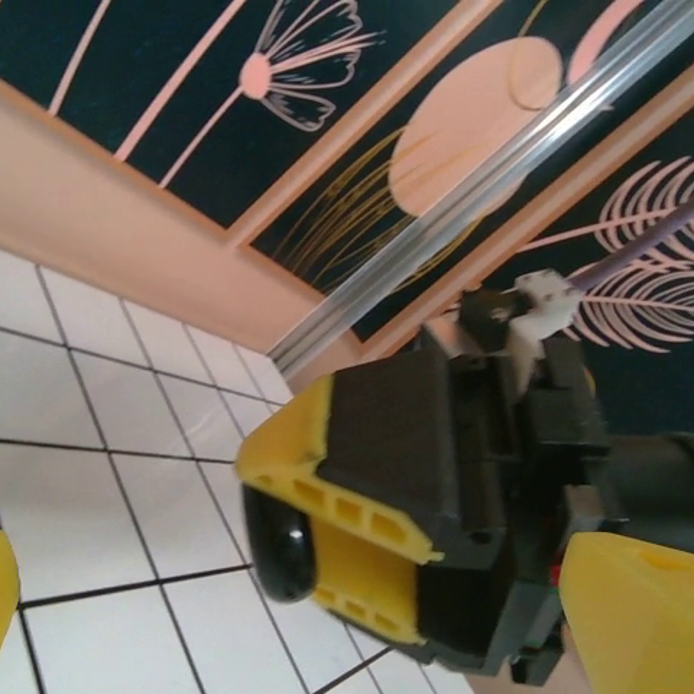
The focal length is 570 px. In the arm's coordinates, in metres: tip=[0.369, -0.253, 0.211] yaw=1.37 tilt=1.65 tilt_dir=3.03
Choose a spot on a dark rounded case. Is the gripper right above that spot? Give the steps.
Dark rounded case: pixel (281, 555)
Spot straight below the gripper: below the picture
Gap right in the picture ≈ 0.035 m
Gap up in the picture ≈ 0.062 m
Picture right, in the arm's axes = (cos(yaw), sin(yaw)) = (cos(1.37), sin(1.37)) = (0.199, 0.980)
Picture up, in the arm's axes = (-sin(yaw), cos(yaw)) = (-0.980, 0.199)
Move = gap right * picture right + gap up * picture up = 0.035 * (0.199, 0.980) + 0.062 * (-0.980, 0.199) = (-0.054, 0.047) m
Goal = tip + move = (0.369, -0.253) + (-0.054, 0.047) = (0.315, -0.206) m
Length of the move = sqrt((-0.054)^2 + 0.047^2) = 0.072 m
Lined up (within 0.02 m)? 0.072 >= 0.02, so no
